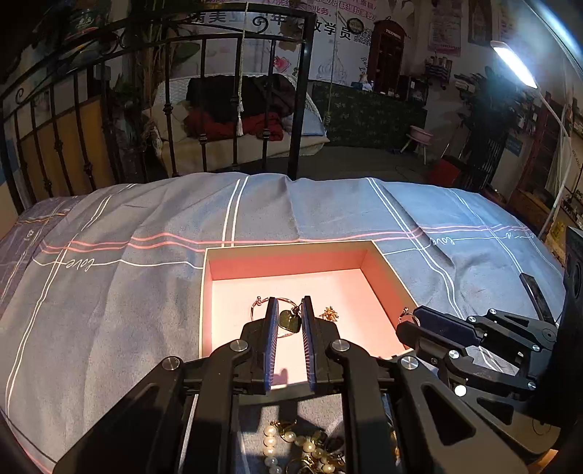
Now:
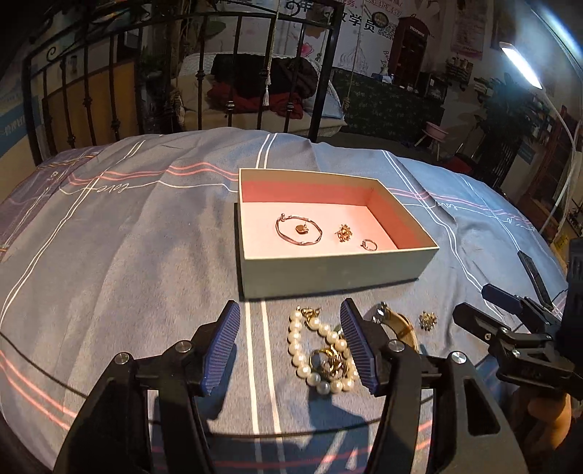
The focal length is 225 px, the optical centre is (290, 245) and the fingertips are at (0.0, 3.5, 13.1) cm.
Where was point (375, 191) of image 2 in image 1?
[369, 252]
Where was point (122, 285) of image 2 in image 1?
[101, 392]
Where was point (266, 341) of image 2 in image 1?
[241, 454]
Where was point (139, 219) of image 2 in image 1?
[105, 312]
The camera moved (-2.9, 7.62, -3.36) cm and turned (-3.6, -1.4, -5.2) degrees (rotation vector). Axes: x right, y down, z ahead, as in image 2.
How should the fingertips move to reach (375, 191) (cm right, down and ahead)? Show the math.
Match in image 1: (369, 252)
Lens distortion: too large to triangulate
Estimated depth ≈ 30.7 cm
Right of the camera ≈ 12.5 cm
Down from the camera ≈ -8.1 cm
From the fingertips = (right, down, depth) - fingertips = (12.5, -8.1, 30.7) - (0.0, 3.5, 13.1) = (12.5, -11.6, 17.6) cm
Between the fingers? no
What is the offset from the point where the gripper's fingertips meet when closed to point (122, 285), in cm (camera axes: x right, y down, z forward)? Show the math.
Match in image 1: (101, 392)
Lens distortion: too large to triangulate
Estimated depth ≈ 16.1 cm
Right of the camera ≈ -15.5 cm
Down from the camera ≈ 3.6 cm
From the fingertips = (right, down, depth) - fingertips = (-15.5, 3.6, 16.1) - (0.0, 3.5, 13.1) = (-15.5, 0.1, 3.0) cm
Between the fingers? no
